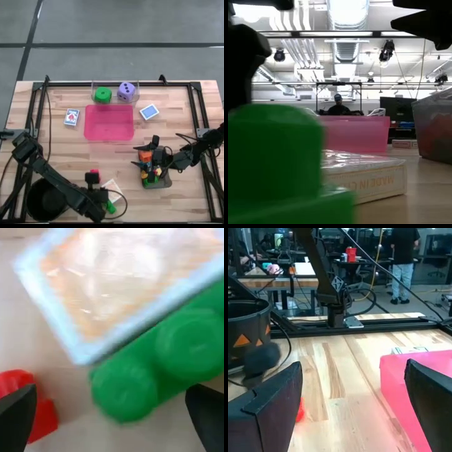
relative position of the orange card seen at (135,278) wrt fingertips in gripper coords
right 0.4 in, then up 2.1 in, then forward 0.5 in

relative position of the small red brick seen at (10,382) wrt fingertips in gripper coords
left 2.1 in, then up 0.0 in, then forward 0.4 in

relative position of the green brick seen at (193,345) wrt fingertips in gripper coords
right 0.8 in, then up 1.4 in, then back 1.3 in

